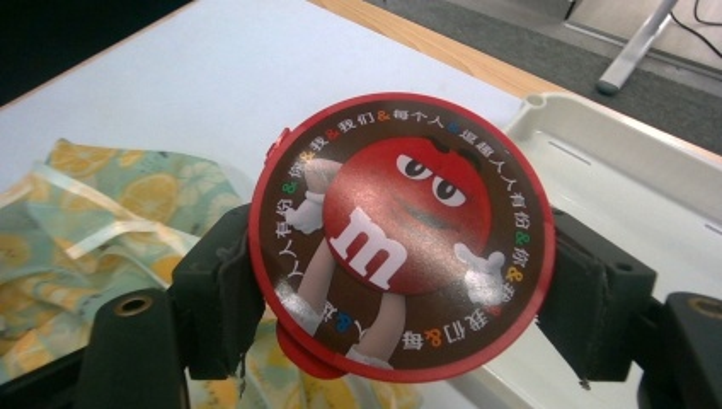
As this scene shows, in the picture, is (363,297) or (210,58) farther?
(210,58)

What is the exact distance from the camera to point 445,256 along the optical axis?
7.5cm

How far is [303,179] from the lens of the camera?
81mm

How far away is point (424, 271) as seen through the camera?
74mm

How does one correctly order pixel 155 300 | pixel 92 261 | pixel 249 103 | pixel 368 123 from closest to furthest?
1. pixel 155 300
2. pixel 368 123
3. pixel 92 261
4. pixel 249 103

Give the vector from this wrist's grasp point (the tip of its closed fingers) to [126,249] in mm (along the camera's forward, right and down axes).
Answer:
(87, -135, 18)

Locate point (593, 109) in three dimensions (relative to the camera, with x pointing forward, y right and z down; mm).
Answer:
(266, 169, -68)

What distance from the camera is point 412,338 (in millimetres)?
71

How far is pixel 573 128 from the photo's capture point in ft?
0.93

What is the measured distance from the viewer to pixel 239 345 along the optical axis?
74mm

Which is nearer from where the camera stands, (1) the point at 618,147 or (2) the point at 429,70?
(1) the point at 618,147

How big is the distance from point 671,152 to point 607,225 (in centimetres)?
6.3

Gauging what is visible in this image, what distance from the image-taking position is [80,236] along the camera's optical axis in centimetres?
19.6

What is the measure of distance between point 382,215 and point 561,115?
0.865 feet

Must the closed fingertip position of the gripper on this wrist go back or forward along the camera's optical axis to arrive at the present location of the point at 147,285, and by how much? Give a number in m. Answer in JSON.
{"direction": "forward", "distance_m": 0.091}

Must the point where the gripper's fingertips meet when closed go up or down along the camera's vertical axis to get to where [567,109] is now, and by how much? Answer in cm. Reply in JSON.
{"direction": "up", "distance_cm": 7.7}

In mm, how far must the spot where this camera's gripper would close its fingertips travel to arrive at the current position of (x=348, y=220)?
37

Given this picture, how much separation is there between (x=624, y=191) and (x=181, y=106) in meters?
0.37

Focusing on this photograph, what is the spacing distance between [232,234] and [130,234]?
0.15m

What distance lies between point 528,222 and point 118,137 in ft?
1.16

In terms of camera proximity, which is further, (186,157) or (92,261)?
(186,157)

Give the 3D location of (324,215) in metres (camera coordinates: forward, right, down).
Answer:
(0.078, -0.008, 0.002)

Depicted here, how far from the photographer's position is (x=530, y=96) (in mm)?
275

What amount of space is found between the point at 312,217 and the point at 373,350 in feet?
0.10

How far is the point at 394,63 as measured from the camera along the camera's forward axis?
0.36 metres

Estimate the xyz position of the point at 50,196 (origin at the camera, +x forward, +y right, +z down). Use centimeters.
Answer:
(20.8, -17.6, -0.4)

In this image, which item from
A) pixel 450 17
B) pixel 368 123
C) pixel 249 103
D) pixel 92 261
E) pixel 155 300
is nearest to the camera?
pixel 155 300
